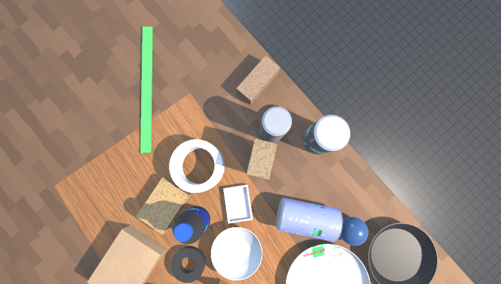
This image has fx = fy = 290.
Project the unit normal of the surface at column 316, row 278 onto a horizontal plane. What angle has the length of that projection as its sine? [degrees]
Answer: 0°
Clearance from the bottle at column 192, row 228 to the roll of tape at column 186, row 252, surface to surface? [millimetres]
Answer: 27 mm
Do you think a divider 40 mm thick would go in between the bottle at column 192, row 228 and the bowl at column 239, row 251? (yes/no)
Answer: no
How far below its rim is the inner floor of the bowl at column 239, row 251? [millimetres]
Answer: 26 mm
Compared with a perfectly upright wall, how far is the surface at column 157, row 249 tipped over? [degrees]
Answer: 1°
